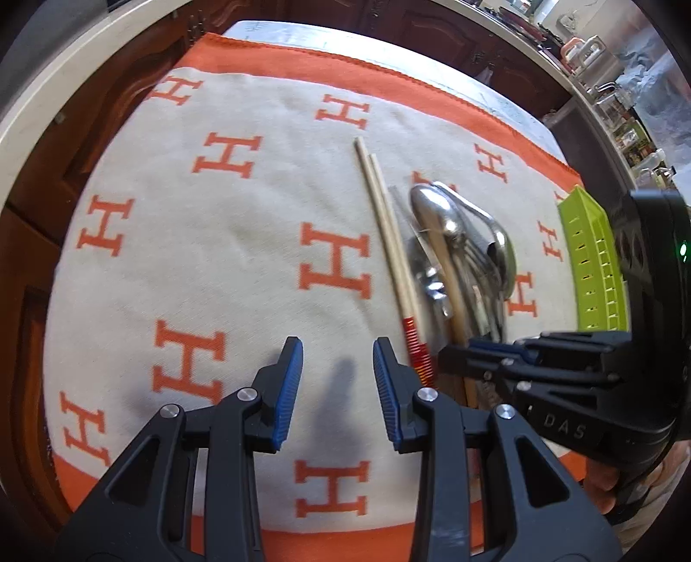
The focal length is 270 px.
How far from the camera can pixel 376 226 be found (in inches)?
6.98

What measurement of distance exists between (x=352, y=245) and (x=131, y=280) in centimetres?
14.4

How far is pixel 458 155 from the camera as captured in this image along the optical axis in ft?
0.745

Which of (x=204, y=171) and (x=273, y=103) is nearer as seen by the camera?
(x=204, y=171)

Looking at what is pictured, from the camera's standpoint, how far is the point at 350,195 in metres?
0.180

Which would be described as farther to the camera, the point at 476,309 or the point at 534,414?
the point at 476,309

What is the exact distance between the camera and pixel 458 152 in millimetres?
228

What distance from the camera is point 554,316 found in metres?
0.201

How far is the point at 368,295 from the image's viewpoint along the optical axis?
0.161 meters

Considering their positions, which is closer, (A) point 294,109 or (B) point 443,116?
(A) point 294,109

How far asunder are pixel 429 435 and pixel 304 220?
139mm

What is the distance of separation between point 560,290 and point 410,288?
0.664ft

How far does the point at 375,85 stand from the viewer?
23.3 centimetres

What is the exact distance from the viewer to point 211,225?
5.91 inches

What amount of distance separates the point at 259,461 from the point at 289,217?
149 millimetres

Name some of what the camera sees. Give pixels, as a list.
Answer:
- lime-green slotted tray [594, 264]

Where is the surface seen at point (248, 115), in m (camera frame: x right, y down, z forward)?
(-0.075, -0.129, 0.183)

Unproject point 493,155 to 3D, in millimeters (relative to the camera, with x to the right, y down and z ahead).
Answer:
(178, -133, 247)
